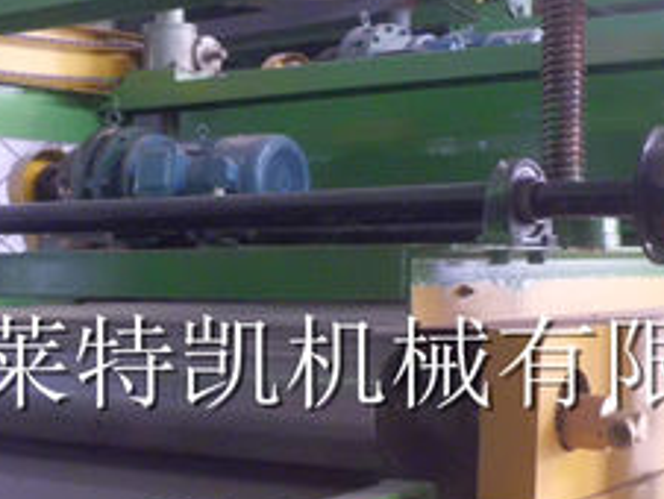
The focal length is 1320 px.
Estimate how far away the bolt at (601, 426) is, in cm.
186.7
